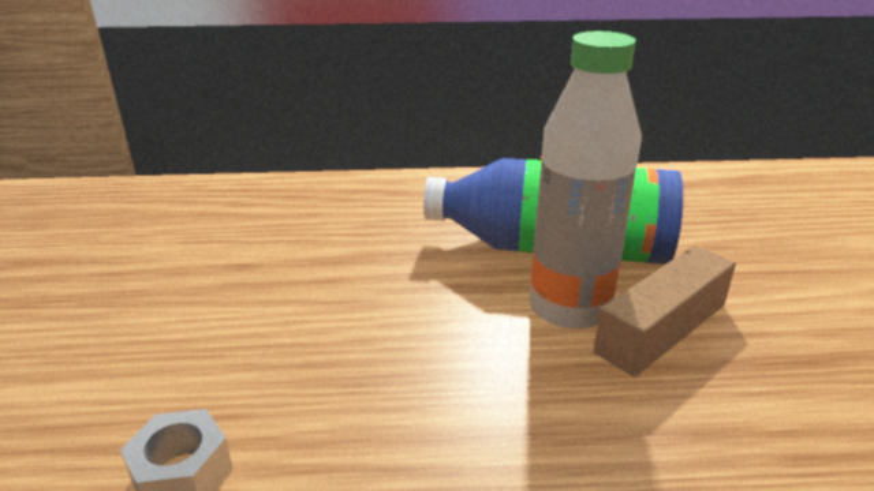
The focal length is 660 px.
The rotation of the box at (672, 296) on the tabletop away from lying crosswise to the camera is 42°.
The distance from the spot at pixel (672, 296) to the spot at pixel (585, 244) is 5.6 centimeters.
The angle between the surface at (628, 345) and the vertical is 0°.
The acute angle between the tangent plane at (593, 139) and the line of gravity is 21°.
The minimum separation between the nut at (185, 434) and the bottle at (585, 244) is 19.2 centimeters.
